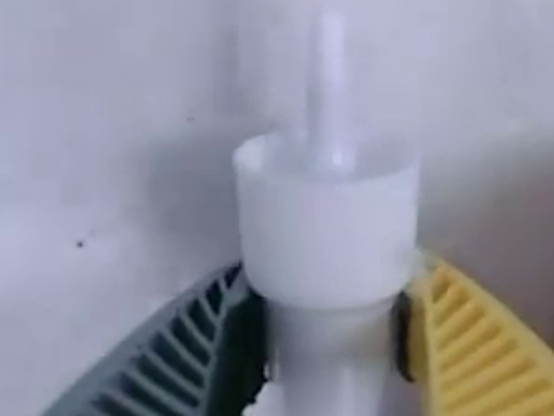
(1) What's the distance to the surface at (178, 69) from the camera position?
A) 5 inches
B) 7 inches
C) 10 inches
Solution: A)
(2) Report the depth value at the surface at (153, 23).
A) 5 inches
B) 8 inches
C) 16 inches
D) 11 inches
Solution: A)
(3) What is the distance between the camera and the surface at (40, 99)?
A) 3 inches
B) 8 inches
C) 13 inches
D) 5 inches
Solution: D)
(4) Tell me: the surface at (200, 407) or the surface at (122, 295), which is nearer the camera?
A) the surface at (122, 295)
B) the surface at (200, 407)
Solution: B)
(5) The surface at (180, 403) is less than 7.8 inches from camera, true?
A) Yes
B) No
Solution: A)
(6) At what distance from the camera does the surface at (178, 235) appear?
A) 11 inches
B) 6 inches
Solution: B)
